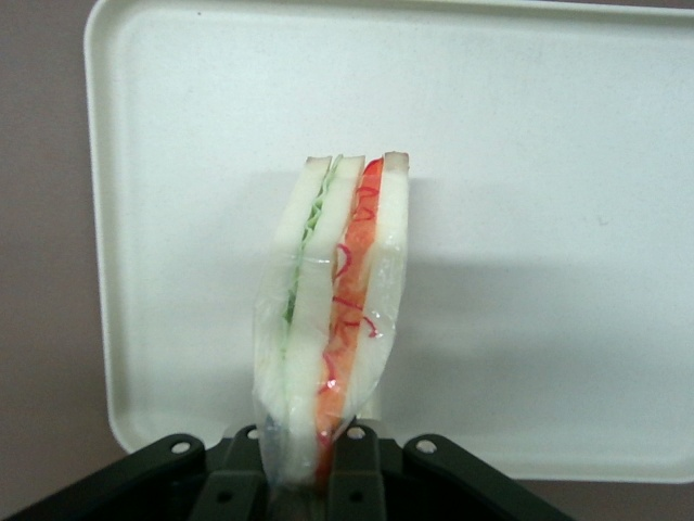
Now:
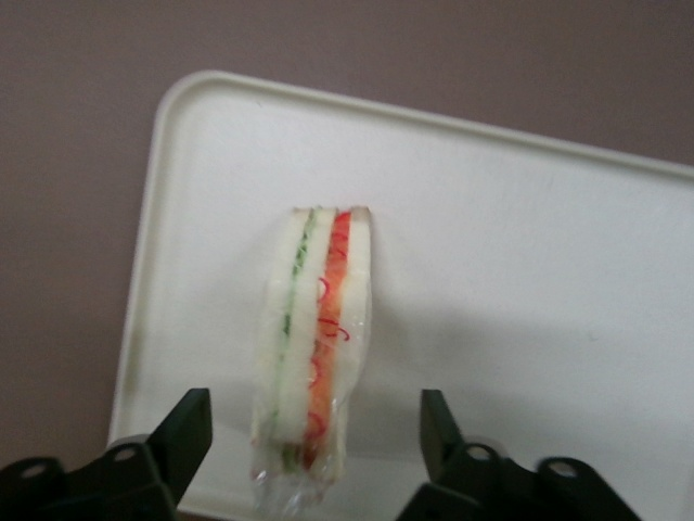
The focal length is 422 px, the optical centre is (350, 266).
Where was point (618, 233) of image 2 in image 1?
[620, 101]
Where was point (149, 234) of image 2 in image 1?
[104, 183]
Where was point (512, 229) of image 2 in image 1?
[502, 114]
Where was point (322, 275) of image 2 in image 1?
moved
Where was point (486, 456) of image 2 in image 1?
on the gripper
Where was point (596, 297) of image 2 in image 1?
[603, 177]
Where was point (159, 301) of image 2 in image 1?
[131, 255]
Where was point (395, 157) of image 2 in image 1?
[362, 52]
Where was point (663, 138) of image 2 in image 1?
out of view
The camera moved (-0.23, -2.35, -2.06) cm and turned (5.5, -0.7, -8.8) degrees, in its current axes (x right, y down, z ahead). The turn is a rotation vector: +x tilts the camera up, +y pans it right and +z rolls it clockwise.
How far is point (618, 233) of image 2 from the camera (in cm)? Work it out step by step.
Match in image 1: (620, 101)
Lens distortion: small
Corrected for the turn = (620, 101) rotated by (-5.5, 0.7, 8.8) degrees = (638, 187)
Shift in y = 187 − 233 = -46 px
Pixels from centre = 187 − 266 = -79 px
Depth = (focal length × move down − pixels from centre × move ahead) / shift = (422 × (-2.35) − (-79) × (-2.06)) / (-46) = (-991.7 − 162.74) / (-46) = -1154.44 / (-46) = 25.1 cm
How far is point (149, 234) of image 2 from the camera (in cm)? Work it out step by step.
Match in image 1: (104, 183)
Lens distortion: small
Corrected for the turn = (104, 183) rotated by (-5.5, 0.7, 8.8) degrees = (127, 190)
Shift in y = 190 − 234 = -44 px
Pixels from centre = 190 − 266 = -76 px
Depth = (focal length × move down − pixels from centre × move ahead) / shift = (422 × (-2.35) − (-76) × (-2.06)) / (-44) = (-991.7 − 156.56) / (-44) = -1148.26 / (-44) = 26.1 cm
